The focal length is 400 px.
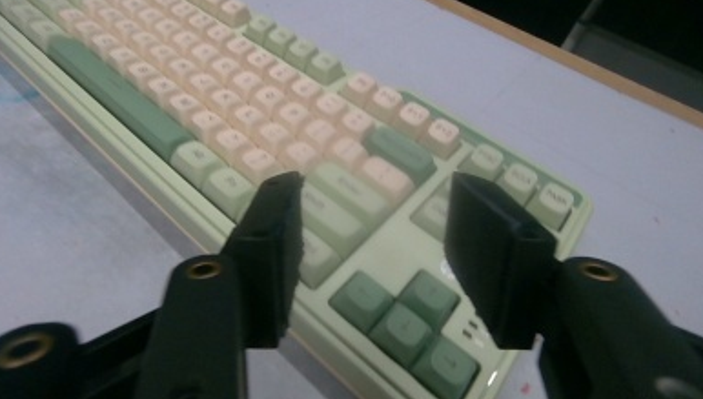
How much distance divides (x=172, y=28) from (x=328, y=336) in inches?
8.51

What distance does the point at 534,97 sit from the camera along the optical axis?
0.339 m

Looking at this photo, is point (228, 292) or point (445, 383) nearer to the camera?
point (228, 292)

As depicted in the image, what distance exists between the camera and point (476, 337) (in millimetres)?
152

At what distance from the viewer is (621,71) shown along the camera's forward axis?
1.421 meters

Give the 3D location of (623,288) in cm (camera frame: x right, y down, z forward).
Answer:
(4.4, 1.4, 6.5)

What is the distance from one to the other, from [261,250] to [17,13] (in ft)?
0.889

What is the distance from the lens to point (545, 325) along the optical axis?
0.074 m

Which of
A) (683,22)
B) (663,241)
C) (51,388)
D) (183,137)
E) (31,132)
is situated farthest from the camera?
(683,22)

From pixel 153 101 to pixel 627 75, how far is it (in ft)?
5.497

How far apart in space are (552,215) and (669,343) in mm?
147

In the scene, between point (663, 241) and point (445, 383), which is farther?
point (663, 241)

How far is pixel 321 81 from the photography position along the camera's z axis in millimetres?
239

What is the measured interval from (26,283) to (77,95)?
0.335 ft

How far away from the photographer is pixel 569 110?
335 mm

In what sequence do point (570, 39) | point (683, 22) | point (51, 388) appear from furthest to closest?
point (570, 39)
point (683, 22)
point (51, 388)

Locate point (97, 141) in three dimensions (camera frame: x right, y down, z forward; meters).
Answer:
(-0.132, -0.030, 0.202)

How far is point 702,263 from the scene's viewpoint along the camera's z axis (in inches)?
9.49

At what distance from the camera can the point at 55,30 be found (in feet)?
0.745

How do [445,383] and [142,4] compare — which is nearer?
[445,383]

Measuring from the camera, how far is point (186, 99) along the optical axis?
20.6 cm

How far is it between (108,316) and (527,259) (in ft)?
0.510

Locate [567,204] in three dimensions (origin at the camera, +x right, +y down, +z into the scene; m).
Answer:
(0.103, 0.003, 0.190)
